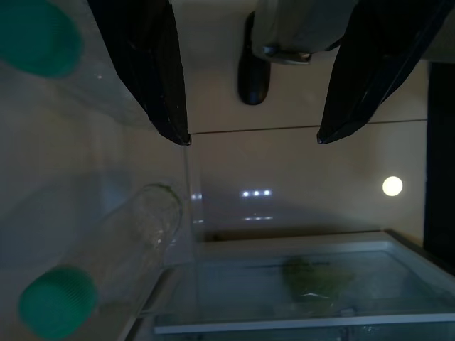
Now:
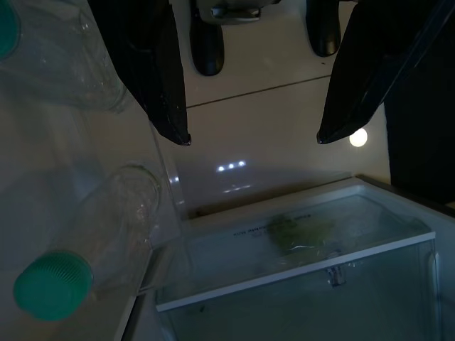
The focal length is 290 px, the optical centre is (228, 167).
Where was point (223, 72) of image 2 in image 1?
[265, 103]
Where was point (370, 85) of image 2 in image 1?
on the gripper
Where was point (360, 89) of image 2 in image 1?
on the gripper
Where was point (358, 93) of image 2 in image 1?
on the gripper
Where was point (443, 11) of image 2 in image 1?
on the gripper
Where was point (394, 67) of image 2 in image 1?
on the gripper
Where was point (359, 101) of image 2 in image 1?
on the gripper
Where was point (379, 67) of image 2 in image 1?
on the gripper
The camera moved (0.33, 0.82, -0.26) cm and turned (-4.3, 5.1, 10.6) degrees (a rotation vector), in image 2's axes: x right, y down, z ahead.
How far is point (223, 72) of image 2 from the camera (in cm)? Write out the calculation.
Match in image 1: (265, 103)
Lens distortion: small
With the camera's turn undone = (265, 103) rotated by (4.3, -5.1, -10.6) degrees = (225, 77)
Disparity in y = 77 − 72 = 5 px, too small to triangulate
Depth ≈ 65.6 cm
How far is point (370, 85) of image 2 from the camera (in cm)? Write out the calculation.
Match in image 1: it moves with the camera, so can't triangulate
Depth ≈ 7.5 cm
